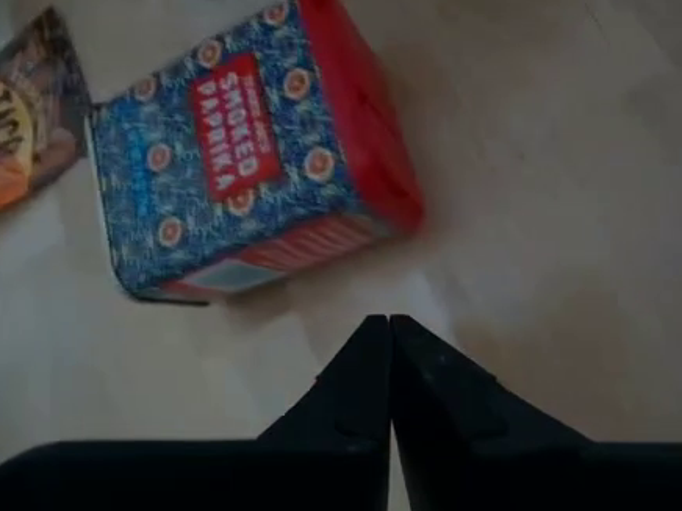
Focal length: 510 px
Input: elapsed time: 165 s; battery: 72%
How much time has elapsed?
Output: 165 seconds
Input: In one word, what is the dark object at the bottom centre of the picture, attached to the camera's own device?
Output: Gripper
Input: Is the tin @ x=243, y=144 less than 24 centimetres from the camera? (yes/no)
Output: yes
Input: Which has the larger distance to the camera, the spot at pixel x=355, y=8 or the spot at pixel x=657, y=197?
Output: the spot at pixel x=355, y=8
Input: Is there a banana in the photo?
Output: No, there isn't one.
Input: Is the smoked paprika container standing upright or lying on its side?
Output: It is lying on its side.
